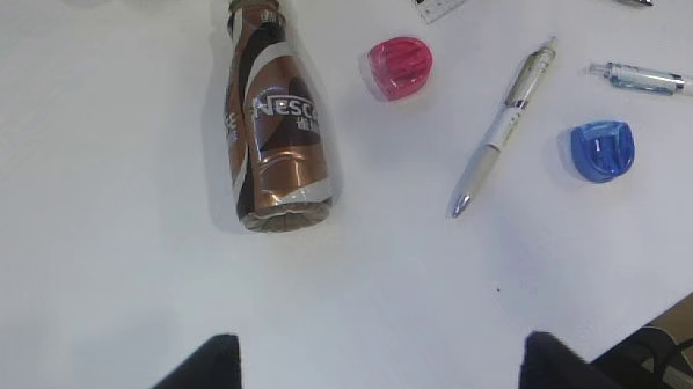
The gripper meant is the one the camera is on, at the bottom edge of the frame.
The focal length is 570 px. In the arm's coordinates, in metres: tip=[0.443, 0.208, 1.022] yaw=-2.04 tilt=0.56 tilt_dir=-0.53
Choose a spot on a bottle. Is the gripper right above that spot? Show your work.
Bottle: pixel (282, 188)
Where the gripper would land: (360, 348)
Offset right in the image ≈ -0.047 m
Offset up in the image ≈ 0.090 m
Image right, in the arm's axes = (cos(yaw), sin(yaw)) = (cos(-2.04), sin(-2.04)) = (-0.452, -0.892)
Image up, in the arm's axes = (-sin(yaw), cos(yaw)) = (0.892, -0.452)
Move = offset right * image right + offset up * image up = -0.047 * (-0.452, -0.892) + 0.090 * (0.892, -0.452) = (0.102, 0.001) m
Goal = tip + move = (0.443, 0.208) + (0.102, 0.001) = (0.545, 0.209) m
Length of the move = sqrt(0.102^2 + 0.001^2) = 0.102 m
Lined up (within 0.02 m)? 0.102 >= 0.02, so no
